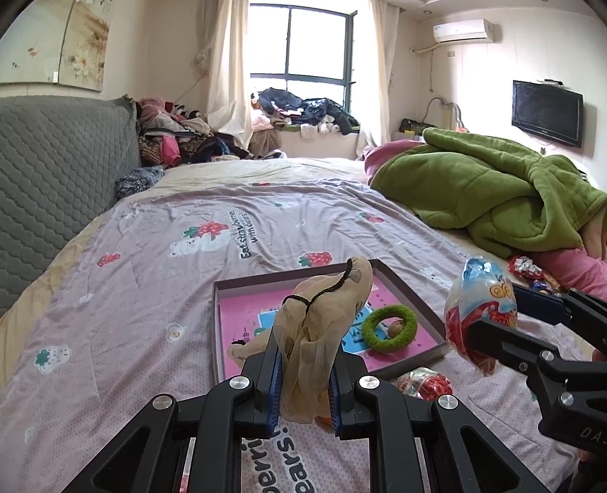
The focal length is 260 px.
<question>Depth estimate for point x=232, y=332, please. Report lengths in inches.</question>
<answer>Around 13.3 inches</answer>
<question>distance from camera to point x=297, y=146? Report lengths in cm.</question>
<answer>Around 279.1 centimeters</answer>
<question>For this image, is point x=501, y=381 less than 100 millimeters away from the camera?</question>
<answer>No</answer>
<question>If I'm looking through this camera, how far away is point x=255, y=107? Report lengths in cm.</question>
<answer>Around 256.1 centimeters</answer>
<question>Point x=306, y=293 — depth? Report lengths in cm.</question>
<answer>Around 11.4 centimeters</answer>
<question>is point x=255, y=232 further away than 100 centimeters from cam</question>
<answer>No</answer>
